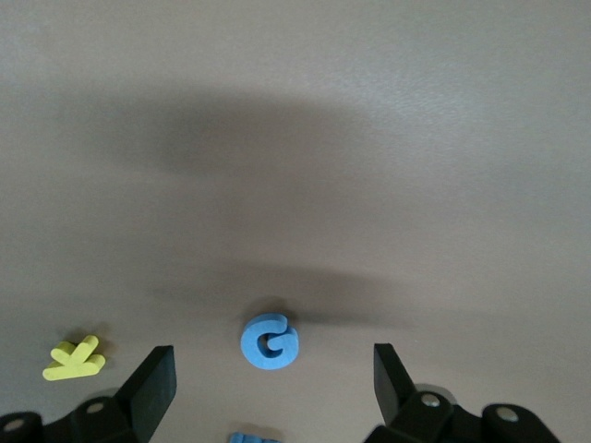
farther from lens, the spot at pixel (523, 144) or the blue letter at (269, 341) ... blue letter at (269, 341)
the spot at pixel (304, 79) vs the spot at pixel (245, 290) closest ... spot at pixel (304, 79)
the spot at pixel (356, 315) depth value (cm) ... 20
